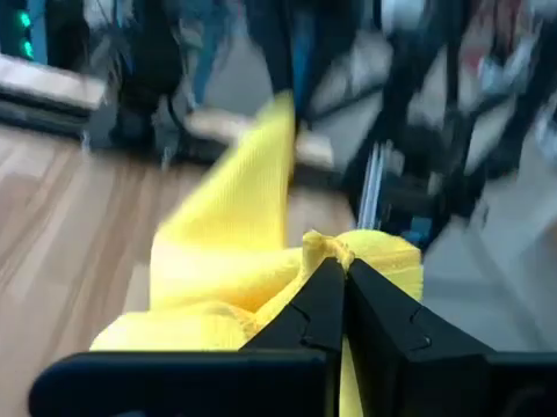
lens-to-spot at pixel 49,48 distance ... 1525 millimeters
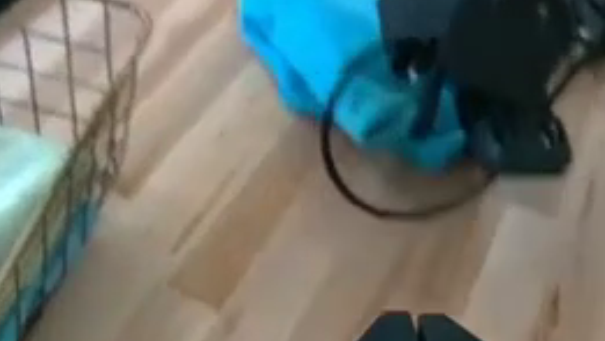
lens-to-spot at pixel 318,54 distance ... 537 millimeters
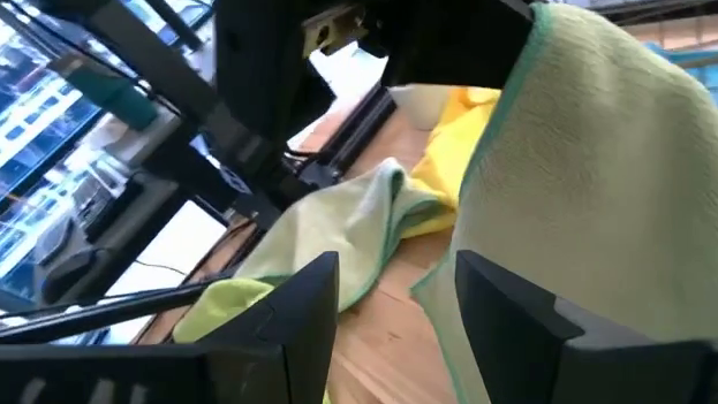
lens-to-spot at pixel 481,347 distance ... 88 millimeters
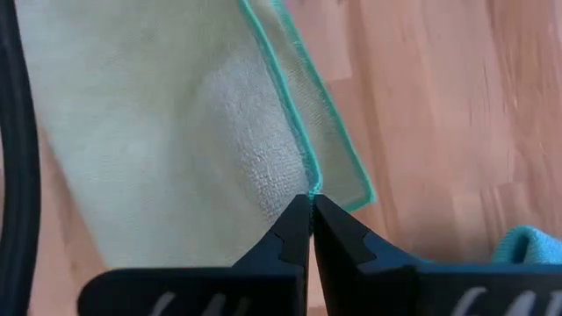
lens-to-spot at pixel 403,233 distance ... 184 millimeters
